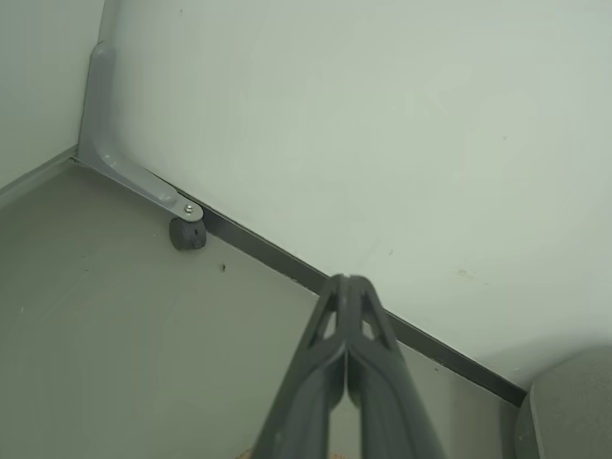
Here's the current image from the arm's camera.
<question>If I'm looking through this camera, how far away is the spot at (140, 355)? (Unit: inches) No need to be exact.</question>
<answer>About 21 inches.</answer>
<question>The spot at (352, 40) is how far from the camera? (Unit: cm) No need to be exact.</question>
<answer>53 centimeters.</answer>
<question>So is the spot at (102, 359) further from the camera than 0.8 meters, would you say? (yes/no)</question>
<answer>no</answer>
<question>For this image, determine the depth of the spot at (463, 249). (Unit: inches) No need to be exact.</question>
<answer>It's 25 inches away.</answer>
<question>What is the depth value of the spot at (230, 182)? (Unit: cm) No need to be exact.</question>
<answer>Depth: 69 centimeters.</answer>
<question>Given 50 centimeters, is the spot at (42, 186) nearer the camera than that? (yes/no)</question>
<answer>no</answer>
